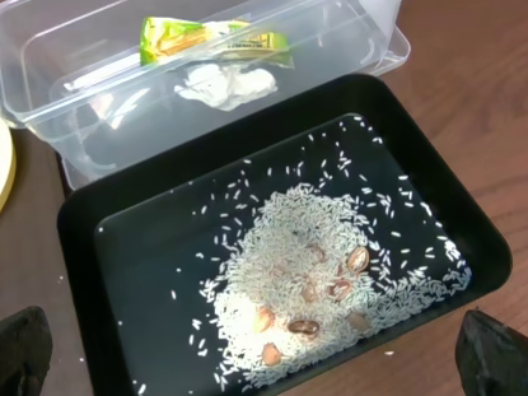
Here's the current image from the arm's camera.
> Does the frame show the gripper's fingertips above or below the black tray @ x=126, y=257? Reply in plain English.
The gripper's fingertips appear below the black tray @ x=126, y=257 in the frame.
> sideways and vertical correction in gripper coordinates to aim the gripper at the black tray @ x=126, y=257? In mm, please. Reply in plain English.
Go 95 mm left and 106 mm down.
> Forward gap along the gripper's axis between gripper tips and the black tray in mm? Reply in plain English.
198 mm in the pointing direction.
